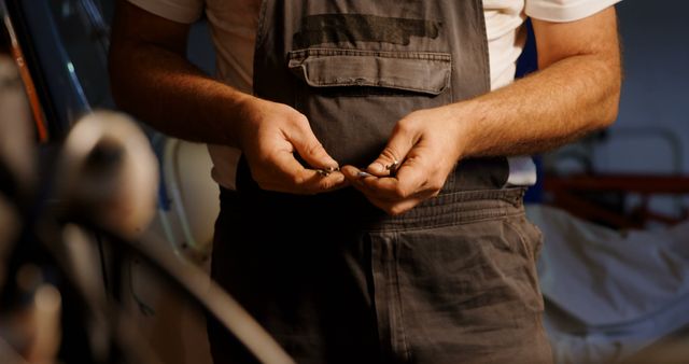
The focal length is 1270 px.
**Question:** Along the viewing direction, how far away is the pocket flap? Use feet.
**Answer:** 4.5 feet

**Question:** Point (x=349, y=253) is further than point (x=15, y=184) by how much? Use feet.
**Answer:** 1.6 feet

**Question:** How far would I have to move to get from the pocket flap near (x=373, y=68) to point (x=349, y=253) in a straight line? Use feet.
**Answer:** 0.7 feet

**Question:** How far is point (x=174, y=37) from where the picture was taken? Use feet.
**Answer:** 5.1 feet

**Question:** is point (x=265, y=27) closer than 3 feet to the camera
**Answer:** Nope

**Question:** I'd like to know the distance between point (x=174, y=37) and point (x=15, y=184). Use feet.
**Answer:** 2.2 feet

